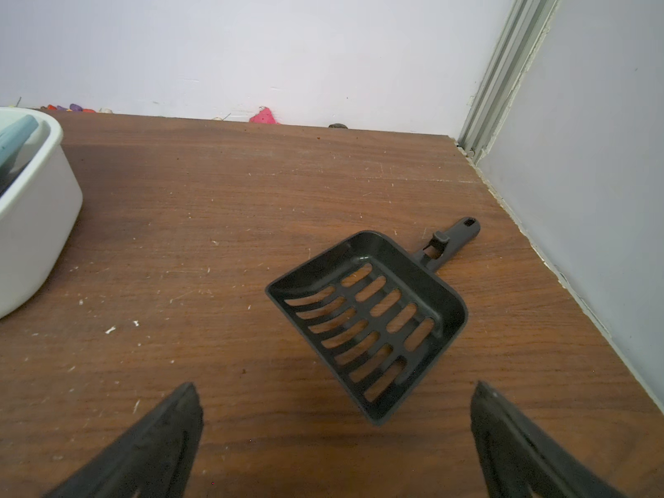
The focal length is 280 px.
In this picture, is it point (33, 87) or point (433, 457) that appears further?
point (33, 87)

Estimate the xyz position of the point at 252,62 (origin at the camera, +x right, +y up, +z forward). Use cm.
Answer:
(-10.4, 22.9, 36.2)

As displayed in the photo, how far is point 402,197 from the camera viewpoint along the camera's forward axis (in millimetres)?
319

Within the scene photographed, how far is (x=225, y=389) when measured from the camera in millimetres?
169

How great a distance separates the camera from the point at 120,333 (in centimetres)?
18.2

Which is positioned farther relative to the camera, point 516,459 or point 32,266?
point 32,266

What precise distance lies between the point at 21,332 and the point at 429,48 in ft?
1.58

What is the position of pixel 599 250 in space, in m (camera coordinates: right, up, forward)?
(0.283, -0.001, 0.295)

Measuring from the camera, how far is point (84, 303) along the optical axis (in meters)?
0.19

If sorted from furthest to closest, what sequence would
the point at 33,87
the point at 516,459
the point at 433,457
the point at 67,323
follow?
the point at 33,87 > the point at 67,323 > the point at 433,457 > the point at 516,459

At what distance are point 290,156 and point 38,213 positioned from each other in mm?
233

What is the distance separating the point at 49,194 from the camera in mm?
190

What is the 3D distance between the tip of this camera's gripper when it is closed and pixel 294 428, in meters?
0.08

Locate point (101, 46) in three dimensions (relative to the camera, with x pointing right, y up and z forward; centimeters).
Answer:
(-28.8, 23.6, 34.3)

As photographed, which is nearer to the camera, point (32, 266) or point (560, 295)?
point (32, 266)

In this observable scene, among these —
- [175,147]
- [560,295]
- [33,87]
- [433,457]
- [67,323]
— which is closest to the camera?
[433,457]

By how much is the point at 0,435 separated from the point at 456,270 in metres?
0.31

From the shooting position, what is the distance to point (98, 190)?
0.27m

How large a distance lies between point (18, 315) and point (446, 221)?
0.35 m

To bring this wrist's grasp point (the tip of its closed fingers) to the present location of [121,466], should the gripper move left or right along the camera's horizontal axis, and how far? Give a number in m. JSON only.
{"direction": "left", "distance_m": 0.050}

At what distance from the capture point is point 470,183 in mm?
355

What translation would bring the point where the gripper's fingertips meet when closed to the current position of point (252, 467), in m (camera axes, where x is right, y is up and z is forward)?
(-0.042, -0.057, 0.050)

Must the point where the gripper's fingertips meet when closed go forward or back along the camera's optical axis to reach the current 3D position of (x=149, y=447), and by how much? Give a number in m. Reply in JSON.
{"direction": "back", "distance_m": 0.021}

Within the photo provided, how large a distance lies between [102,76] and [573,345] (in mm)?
583

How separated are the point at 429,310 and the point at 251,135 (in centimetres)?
30.5

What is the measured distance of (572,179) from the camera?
32.1 centimetres

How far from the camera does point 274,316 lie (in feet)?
0.67
